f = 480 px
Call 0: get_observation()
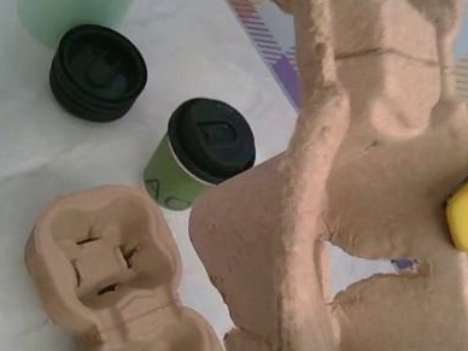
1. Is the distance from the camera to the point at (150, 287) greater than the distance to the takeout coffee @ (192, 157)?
No
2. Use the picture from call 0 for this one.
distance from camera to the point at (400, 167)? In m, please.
0.130 meters
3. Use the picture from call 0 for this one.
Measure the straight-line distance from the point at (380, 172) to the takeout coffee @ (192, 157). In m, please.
0.295 meters
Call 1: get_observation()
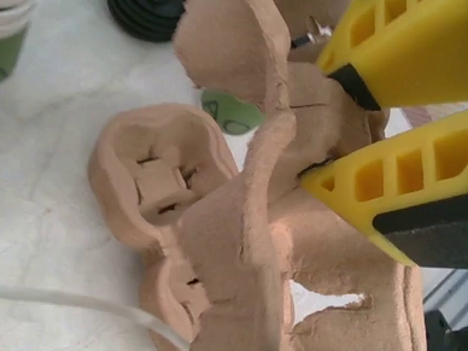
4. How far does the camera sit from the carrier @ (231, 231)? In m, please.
0.105 meters
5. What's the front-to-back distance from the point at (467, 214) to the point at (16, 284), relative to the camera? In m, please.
0.271 meters
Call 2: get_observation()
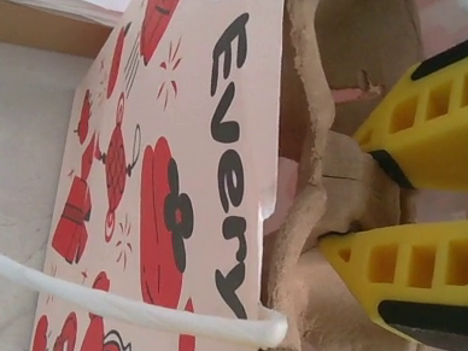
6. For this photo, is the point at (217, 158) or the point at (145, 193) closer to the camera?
The point at (217, 158)
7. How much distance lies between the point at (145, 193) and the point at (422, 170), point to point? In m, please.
0.086 meters
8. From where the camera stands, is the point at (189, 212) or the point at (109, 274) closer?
The point at (189, 212)
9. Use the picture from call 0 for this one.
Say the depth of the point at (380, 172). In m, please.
0.131 meters
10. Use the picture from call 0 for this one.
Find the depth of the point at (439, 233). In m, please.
0.132 meters
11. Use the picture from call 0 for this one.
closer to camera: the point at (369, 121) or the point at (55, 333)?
The point at (369, 121)
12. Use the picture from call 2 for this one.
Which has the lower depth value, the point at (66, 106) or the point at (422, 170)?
The point at (422, 170)
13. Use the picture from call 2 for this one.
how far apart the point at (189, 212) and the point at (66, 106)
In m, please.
0.247 meters
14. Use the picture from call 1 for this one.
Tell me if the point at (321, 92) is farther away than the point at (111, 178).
No
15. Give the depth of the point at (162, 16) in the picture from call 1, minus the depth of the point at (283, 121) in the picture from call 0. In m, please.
-0.219 meters
